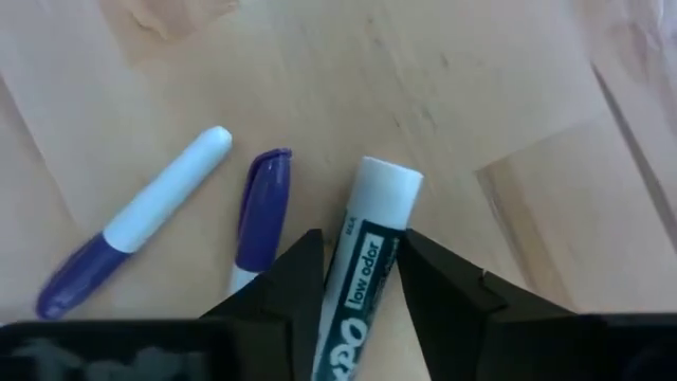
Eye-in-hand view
Can you estimate how far pixel x=178, y=187 is from the white marker near x=364, y=254?
1) 18 millimeters
2) 33 millimeters
3) 60 millimeters
4) 10 millimeters
Answer: 3) 60 millimeters
How far away from the viewer does the worktop near x=477, y=95 sit?
1) 173 millimeters
2) 101 millimeters
Answer: 2) 101 millimeters
Estimate the distance that separates pixel x=55, y=296 and the worktop near x=477, y=95.
1) 80 millimeters
2) 24 millimeters
3) 146 millimeters
4) 43 millimeters
Answer: 3) 146 millimeters
